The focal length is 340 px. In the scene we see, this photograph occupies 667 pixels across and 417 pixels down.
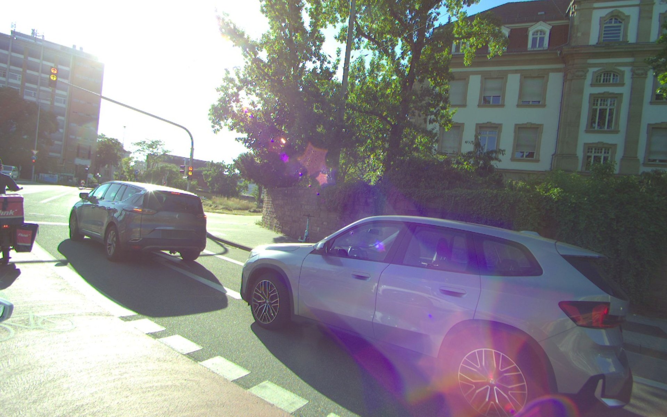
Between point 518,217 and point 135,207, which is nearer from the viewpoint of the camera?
point 135,207

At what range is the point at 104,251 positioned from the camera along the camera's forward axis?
822 cm

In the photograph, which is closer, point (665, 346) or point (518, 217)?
point (665, 346)

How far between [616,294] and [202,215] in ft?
24.1

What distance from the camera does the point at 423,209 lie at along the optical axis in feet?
36.0

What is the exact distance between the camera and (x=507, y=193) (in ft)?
30.9

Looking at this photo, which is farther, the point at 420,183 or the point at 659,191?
the point at 420,183

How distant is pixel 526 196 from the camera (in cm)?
902

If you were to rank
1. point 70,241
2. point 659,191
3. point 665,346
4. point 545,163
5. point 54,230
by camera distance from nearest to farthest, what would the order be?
point 665,346 → point 659,191 → point 70,241 → point 54,230 → point 545,163

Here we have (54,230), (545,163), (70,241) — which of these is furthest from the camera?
(545,163)

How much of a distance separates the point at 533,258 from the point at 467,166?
8.96m

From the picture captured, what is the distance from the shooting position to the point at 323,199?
1455cm

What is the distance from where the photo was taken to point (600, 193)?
813 cm

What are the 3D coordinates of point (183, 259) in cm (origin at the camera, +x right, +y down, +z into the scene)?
(-371, 98, 837)

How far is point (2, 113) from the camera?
75.9 m

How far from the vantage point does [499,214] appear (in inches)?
367

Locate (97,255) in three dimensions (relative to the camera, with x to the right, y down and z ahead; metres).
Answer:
(-5.24, 0.81, 7.56)

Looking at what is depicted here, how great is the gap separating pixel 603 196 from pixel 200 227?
9.33 metres

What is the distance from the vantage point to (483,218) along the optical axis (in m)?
9.57

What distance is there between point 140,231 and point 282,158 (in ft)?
40.3

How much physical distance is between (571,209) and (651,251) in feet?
5.57

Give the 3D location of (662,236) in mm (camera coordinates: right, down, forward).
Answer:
(7070, 383, 7401)

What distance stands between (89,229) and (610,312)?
9.63 metres
